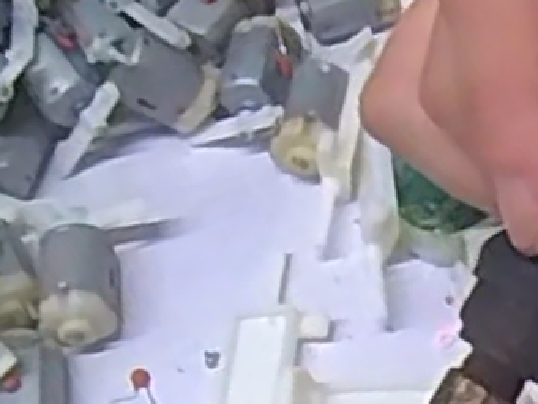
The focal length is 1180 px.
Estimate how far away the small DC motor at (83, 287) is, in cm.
29.1
